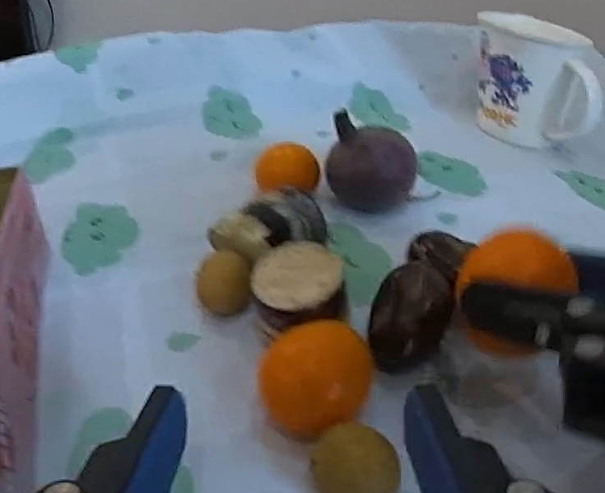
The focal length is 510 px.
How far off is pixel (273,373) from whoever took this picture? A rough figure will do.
Approximately 15 cm.
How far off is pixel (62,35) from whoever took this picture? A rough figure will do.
Approximately 153 cm.
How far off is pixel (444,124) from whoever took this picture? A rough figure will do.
Approximately 40 cm.
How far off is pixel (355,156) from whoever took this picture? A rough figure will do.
Approximately 26 cm.
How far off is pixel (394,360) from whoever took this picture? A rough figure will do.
Approximately 18 cm.
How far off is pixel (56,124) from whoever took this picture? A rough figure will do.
Approximately 35 cm.
